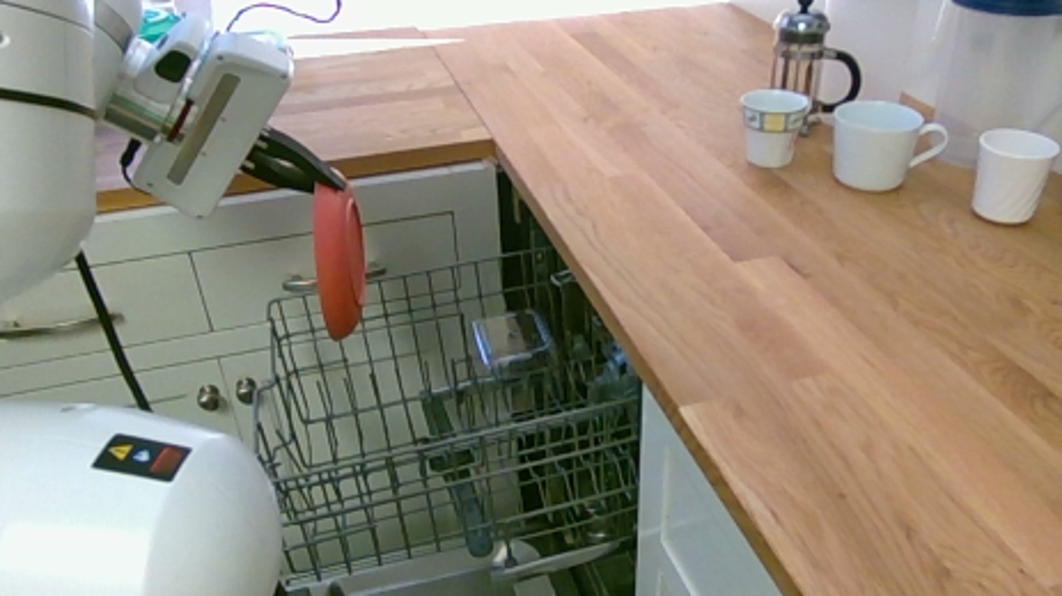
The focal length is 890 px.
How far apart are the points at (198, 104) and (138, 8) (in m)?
0.117
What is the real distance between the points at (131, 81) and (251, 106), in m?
0.102
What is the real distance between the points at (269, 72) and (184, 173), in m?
0.149
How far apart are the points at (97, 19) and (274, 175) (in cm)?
23.8
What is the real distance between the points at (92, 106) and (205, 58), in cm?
12.4
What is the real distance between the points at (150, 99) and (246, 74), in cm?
8.7
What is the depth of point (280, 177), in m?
0.921
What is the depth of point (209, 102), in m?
0.847
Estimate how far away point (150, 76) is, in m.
0.801
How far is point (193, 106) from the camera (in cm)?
84.2
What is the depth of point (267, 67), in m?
0.829
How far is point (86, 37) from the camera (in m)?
0.701
